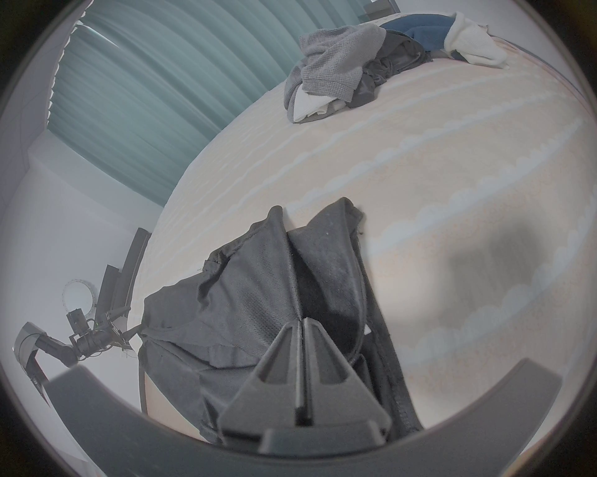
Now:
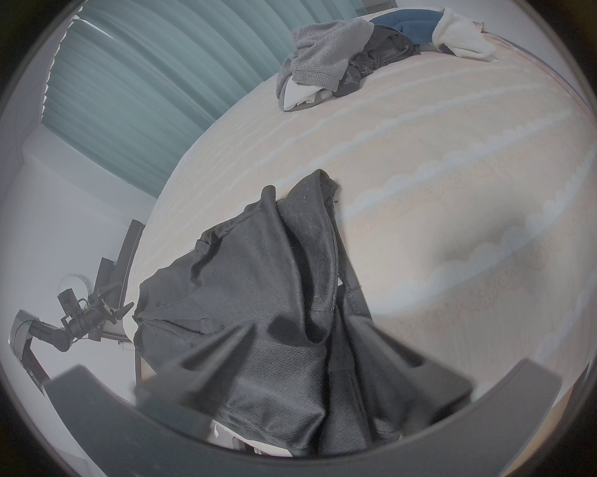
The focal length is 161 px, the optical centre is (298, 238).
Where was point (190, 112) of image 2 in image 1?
[196, 122]
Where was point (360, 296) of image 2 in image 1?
[390, 346]
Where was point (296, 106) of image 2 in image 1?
[306, 118]
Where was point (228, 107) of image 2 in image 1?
[233, 116]
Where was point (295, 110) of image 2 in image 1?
[306, 121]
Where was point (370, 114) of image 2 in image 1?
[391, 129]
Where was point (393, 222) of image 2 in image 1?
[427, 262]
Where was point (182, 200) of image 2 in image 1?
[187, 213]
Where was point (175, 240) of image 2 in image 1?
[180, 257]
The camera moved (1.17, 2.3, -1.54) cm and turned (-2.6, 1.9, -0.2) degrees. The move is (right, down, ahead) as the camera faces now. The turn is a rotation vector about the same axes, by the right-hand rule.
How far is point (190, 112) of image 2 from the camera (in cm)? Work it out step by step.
Match in image 1: (196, 122)
Lens distortion: too large to triangulate
Depth by eye ~ 104.4 cm
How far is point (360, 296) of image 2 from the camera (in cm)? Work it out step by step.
Match in image 1: (390, 346)
Lens distortion: too large to triangulate
Depth by eye ~ 9.8 cm
